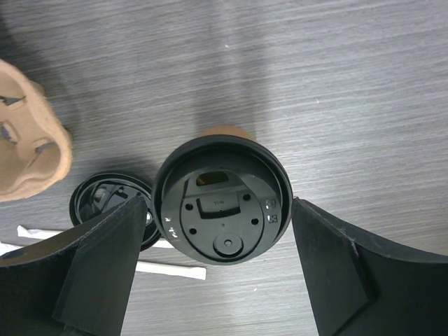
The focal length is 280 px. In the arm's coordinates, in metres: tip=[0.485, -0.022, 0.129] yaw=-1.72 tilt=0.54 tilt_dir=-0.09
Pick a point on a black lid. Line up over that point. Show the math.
Black lid: at (222, 194)
Spot straight below the gripper: (218, 198)
Offset right in the image ≈ 0.002 m
Offset up in the image ≈ 0.003 m
Image right, in the arm's axes = (cos(yaw), sin(yaw)) = (cos(-1.72), sin(-1.72)) = (-0.149, -0.989)
Image up, in the arm's axes = (-sin(yaw), cos(yaw)) = (0.989, -0.149)
Move = offset right * image right + offset up * image up = 0.002 * (-0.149, -0.989) + 0.003 * (0.989, -0.149) = (0.003, -0.002) m
Goal = tip + move = (0.485, -0.022) + (0.003, -0.002) = (0.488, -0.024) m
Distance to move = sqrt(0.003^2 + (-0.002)^2) = 0.004 m
Lined up before moving (within 0.02 m)? 0.004 < 0.02, so yes
